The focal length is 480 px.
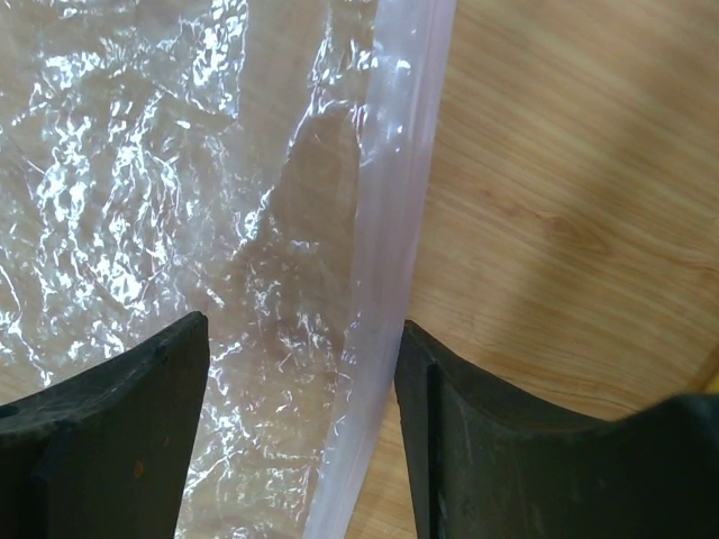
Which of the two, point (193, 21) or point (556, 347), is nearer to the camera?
point (193, 21)

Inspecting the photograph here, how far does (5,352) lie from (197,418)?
3.64 inches

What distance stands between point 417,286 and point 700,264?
0.106m

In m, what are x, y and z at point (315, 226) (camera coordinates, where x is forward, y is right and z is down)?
(0.167, -0.016, -0.015)

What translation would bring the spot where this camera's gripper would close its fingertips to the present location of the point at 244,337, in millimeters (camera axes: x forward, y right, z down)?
(29, -24, 8)

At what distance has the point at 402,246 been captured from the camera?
173mm

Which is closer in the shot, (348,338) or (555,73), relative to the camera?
(555,73)

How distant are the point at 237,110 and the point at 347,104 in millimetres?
35

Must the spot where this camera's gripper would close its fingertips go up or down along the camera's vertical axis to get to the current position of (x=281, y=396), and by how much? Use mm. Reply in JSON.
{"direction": "down", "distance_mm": 33}

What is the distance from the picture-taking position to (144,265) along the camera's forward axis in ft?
0.537

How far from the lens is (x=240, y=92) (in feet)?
0.490

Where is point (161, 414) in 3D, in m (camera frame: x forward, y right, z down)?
(0.104, -0.044, 0.032)

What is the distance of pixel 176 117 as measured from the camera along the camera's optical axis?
0.490 feet

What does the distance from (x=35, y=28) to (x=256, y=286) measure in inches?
4.18

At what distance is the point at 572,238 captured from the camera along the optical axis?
0.179m

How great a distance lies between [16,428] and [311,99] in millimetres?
124

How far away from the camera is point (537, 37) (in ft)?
0.509

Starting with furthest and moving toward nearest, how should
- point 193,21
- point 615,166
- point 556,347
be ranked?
point 556,347
point 615,166
point 193,21

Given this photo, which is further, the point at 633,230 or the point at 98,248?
the point at 633,230

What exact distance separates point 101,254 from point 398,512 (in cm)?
16.3

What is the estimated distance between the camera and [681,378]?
204 mm

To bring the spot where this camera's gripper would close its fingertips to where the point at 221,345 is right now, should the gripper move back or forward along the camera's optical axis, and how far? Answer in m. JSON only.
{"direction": "forward", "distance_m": 0.029}

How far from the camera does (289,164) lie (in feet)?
0.520

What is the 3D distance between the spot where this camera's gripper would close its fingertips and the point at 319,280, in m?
0.029

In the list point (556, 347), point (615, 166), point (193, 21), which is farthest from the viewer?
point (556, 347)

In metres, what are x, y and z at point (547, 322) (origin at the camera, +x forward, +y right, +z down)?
(0.189, 0.071, 0.020)

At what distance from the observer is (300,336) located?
0.180 metres
